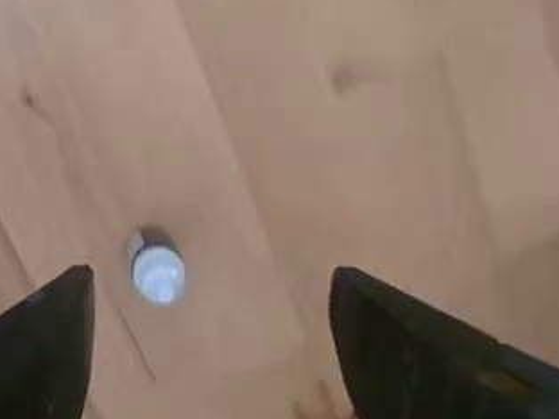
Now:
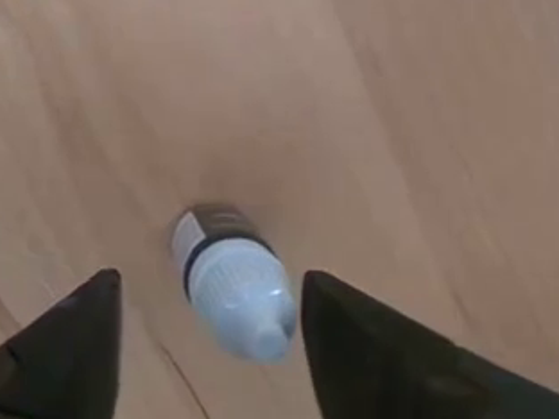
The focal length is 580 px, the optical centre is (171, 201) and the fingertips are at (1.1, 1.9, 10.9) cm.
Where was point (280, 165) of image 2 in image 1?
[191, 209]
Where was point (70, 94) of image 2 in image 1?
[79, 166]
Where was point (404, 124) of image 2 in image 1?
[261, 193]
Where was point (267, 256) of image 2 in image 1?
[175, 257]
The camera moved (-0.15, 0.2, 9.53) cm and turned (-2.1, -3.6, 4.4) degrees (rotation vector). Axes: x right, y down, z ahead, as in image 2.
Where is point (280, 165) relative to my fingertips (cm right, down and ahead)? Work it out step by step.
Same point in image 1: (191, 209)
Lens distortion: small
Corrected for the turn = (191, 209) rotated by (2.1, 3.6, -4.4) degrees = (227, 185)
Shift in x = 227 - 280 = -53 px
Pixels from centre = 227 - 171 = 56 px
Depth = (focal length · move right - pixels from centre · move ahead) / shift = (580 · (-0.15) - 56 · 9.53) / (-53) = (-87 - 533.68) / (-53) = -620.68 / (-53) = 11.7 cm
Right of the camera = (x - centre x) · depth / focal length = (280 - 171) · 11.7 / 580 = 2.2 cm
Down from the camera = (y - centre y) · depth / focal length = (165 - 201) · 11.7 / 580 = -0.7 cm
From the fingertips = (right, down, depth) - fingertips = (2.2, -0.7, 11.7) - (1.1, 1.9, 10.9) = (1.1, -2.6, 0.8) cm
If I closed now, would that point be between the fingertips? no
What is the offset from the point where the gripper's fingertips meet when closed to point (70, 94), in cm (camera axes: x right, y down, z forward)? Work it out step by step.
Same point in image 1: (79, 166)
Lens distortion: small
Corrected for the turn = (79, 166) rotated by (2.1, 3.6, -4.4) degrees = (113, 151)
Shift in y = 151 - 94 = 57 px
Pixels from centre = 151 - 201 = -50 px
Depth = (focal length · move down - pixels from centre · move ahead) / shift = (580 · 0.2 - (-50) · 9.53) / 57 = (116 - (-476.5)) / 57 = 592.5 / 57 = 10.4 cm
Right of the camera = (x - centre x) · depth / focal length = (70 - 171) · 10.4 / 580 = -1.8 cm
Down from the camera = (y - centre y) · depth / focal length = (94 - 201) · 10.4 / 580 = -1.9 cm
From the fingertips = (right, down, depth) - fingertips = (-1.8, -1.9, 10.4) - (1.1, 1.9, 10.9) = (-2.9, -3.8, -0.5) cm
If I closed now, would that point be between the fingertips? no
